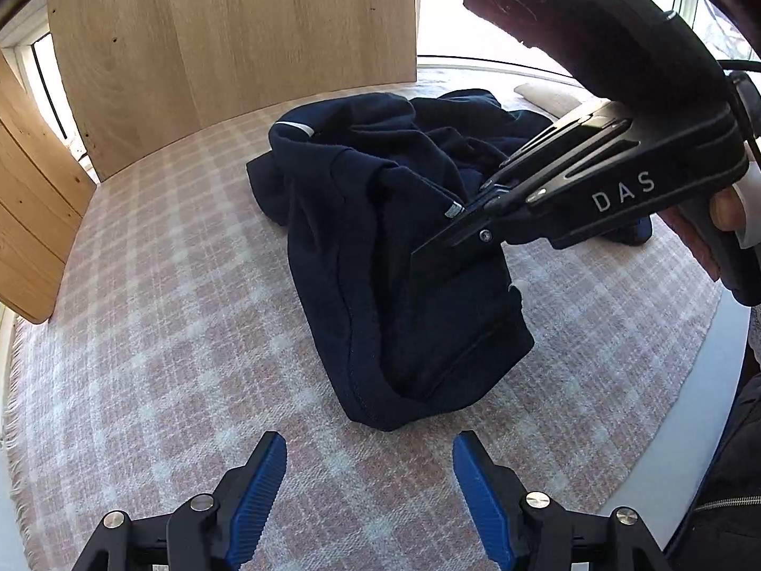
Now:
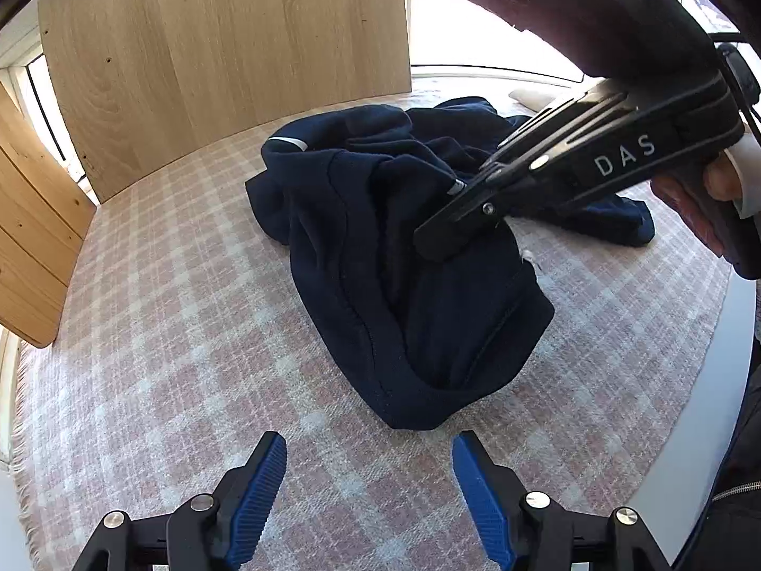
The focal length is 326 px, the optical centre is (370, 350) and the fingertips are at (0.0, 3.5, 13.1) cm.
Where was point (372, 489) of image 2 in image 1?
[360, 467]
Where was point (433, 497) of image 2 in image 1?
[421, 478]
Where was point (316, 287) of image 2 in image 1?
[310, 271]
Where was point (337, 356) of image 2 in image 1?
[327, 340]
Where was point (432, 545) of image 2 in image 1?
[418, 526]
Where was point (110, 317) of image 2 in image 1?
[107, 293]
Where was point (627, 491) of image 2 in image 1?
[613, 483]
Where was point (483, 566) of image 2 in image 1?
[468, 549]
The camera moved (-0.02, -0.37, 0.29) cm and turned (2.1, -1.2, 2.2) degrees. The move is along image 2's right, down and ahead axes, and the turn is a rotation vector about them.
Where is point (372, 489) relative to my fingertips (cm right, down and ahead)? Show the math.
Match in image 1: (360, 467)
Lens distortion: small
Without the rotation = (360, 467) rotated by (-2.1, 1.2, -2.2) degrees = (372, 481)
Shift in y = 481 − 489 = -8 px, too small to triangulate
Depth by eye ≈ 14.7 cm
Right of the camera ≈ 0.1 cm
Down from the camera ≈ 6.7 cm
Offset = (right, down, depth) − fingertips = (0.1, 6.7, 14.7) − (0.0, 3.5, 13.1) = (0.1, 3.2, 1.6) cm
Between the fingers? no
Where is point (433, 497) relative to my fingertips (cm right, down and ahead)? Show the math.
Match in image 1: (421, 478)
Lens distortion: small
Without the rotation = (421, 478) rotated by (-2.1, 1.2, -2.2) degrees = (434, 490)
Shift in y = 490 − 497 = -7 px, too small to triangulate
Depth by eye ≈ 14.4 cm
Right of the camera ≈ 3.1 cm
Down from the camera ≈ 7.1 cm
Offset = (right, down, depth) − fingertips = (3.1, 7.1, 14.4) − (0.0, 3.5, 13.1) = (3.1, 3.6, 1.3) cm
Between the fingers? no
